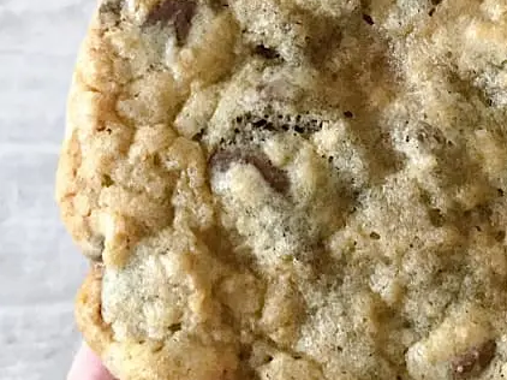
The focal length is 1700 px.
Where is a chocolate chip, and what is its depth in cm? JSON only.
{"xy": [252, 160], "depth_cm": 24.1}
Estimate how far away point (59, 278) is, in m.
0.351
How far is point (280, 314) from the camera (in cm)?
24.0
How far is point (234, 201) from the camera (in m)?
0.241
